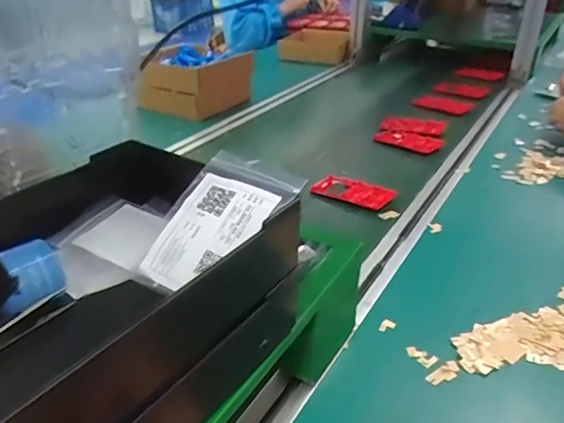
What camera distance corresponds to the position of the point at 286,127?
1.352 meters

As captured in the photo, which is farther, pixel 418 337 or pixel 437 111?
pixel 437 111

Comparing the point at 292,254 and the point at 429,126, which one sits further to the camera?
the point at 429,126

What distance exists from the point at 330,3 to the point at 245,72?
1072mm

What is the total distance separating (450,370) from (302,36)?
122.8 centimetres

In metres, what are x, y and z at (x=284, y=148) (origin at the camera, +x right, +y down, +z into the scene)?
(0.007, -0.175, 1.400)

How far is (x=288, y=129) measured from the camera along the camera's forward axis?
53.24 inches

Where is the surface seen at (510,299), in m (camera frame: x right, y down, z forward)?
(0.404, 0.156, 0.886)

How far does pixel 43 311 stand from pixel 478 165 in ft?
2.424

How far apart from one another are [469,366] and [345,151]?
2.099ft

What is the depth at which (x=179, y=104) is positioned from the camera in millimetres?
1031

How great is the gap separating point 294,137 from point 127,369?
109.0cm

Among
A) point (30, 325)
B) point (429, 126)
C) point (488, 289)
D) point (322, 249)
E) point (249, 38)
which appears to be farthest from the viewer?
point (249, 38)

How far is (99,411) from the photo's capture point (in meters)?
0.339

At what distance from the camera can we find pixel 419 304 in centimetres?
91.4

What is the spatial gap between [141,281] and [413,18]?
1410 mm

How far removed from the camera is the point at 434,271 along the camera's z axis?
88.1 centimetres

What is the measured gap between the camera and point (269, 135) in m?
1.377

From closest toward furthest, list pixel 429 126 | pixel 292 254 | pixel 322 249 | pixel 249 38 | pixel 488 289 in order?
pixel 292 254, pixel 322 249, pixel 488 289, pixel 429 126, pixel 249 38

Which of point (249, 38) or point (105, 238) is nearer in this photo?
point (105, 238)

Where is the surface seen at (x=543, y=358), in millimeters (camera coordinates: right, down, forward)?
(250, 141, 481)

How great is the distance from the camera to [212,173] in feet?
1.106

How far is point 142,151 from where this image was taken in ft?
1.272
